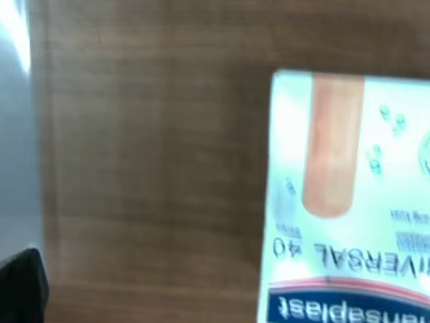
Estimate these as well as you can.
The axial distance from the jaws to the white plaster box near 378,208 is 6 centimeters.
